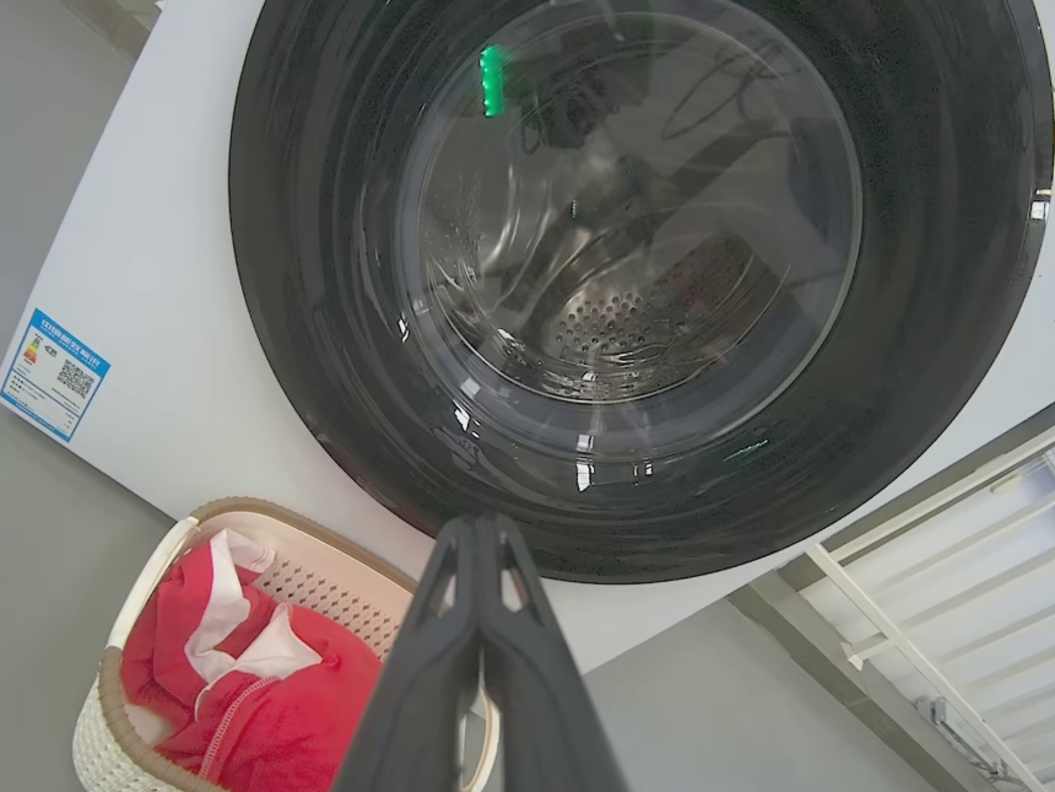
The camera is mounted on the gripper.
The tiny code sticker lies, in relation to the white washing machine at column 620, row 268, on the left side of it in the image.
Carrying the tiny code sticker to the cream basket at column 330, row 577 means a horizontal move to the right in the frame.
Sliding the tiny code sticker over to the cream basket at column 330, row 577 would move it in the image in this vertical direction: down.
